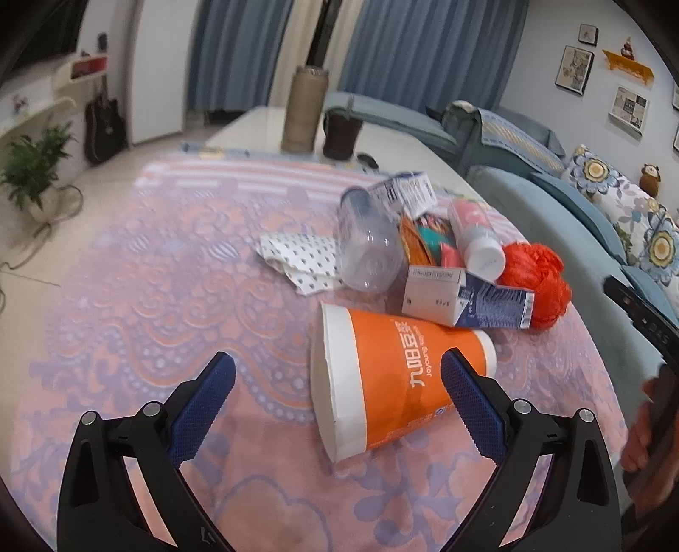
Operator: How far is the surface at (268, 345) to the surface at (155, 148) in centimetres? Digits only.
Robot: 199.0
Operator: How far is the surface at (526, 203) to the surface at (461, 405) in centimetres? Digits only.
Robot: 96.9
Operator: How far is the surface at (156, 229) to the surface at (386, 184) in centimetres? Digits only.
Robot: 26.7
Operator: Looking at this photo, what's the depth of the surface at (268, 345) in centimetres? Digits only.
Robot: 17.8
Operator: Along the viewing direction, how far away is the surface at (461, 405) in centimetres? Digits only.
Robot: 8.9
Operator: Check whether the distance from the camera to the surface at (156, 229) exceeds 37 centimetres. Yes or no?
Robot: No.
Operator: How far is the surface at (197, 347) from me, looking through this camera in centimetres? Digits only.
Robot: 16.0
Operator: Compare the depth of the surface at (155, 148) and the surface at (526, 203). Which is farther?
Robot: surface at (155, 148)
